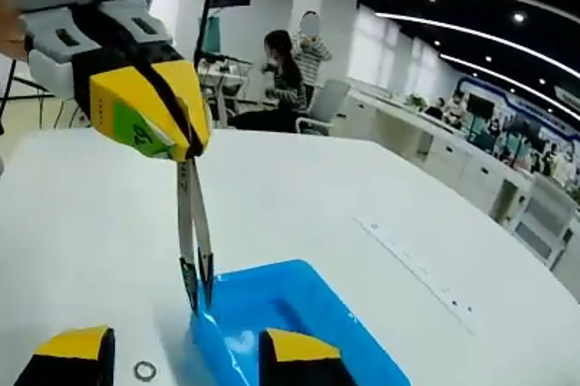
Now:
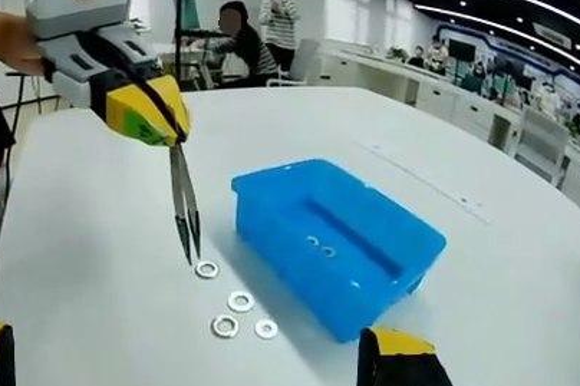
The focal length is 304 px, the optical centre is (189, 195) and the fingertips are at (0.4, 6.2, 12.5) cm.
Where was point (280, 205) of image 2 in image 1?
[244, 308]
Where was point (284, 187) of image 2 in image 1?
[254, 288]
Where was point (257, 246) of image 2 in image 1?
[206, 353]
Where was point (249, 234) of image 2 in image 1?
[200, 338]
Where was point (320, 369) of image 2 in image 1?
out of view
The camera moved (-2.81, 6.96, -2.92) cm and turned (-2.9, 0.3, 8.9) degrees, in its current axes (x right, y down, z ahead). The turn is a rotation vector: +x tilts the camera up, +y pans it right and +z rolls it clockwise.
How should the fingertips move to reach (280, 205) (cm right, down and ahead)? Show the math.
Match in image 1: (244, 308)
Lens distortion: small
Without the rotation = (244, 308) rotated by (2.9, -0.3, -8.9) degrees = (257, 281)
Shift in y = 281 - 205 = 76 px
Pixels from centre = 281 - 195 = 86 px
Depth = (focal length × move down - pixels from centre × move ahead) / shift = (304 × 6.96 - 86 × (-2.92)) / 76 = (2115.84 - (-251.12)) / 76 = 2366.96 / 76 = 31.1 cm
Right of the camera ≈ 9.6 cm
Down from the camera ≈ 1.1 cm
Offset = (right, down, depth) - fingertips = (9.6, 1.1, 31.1) - (0.4, 6.2, 12.5) = (9.2, -5.1, 18.6) cm
Between the fingers? no
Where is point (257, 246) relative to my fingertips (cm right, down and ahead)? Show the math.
Match in image 1: (206, 353)
Lens distortion: too large to triangulate
Depth ≈ 25.5 cm
Right of the camera ≈ 5.9 cm
Down from the camera ≈ 4.4 cm
Offset = (right, down, depth) - fingertips = (5.9, 4.4, 25.5) - (0.4, 6.2, 12.5) = (5.5, -1.8, 13.0) cm
Between the fingers? no
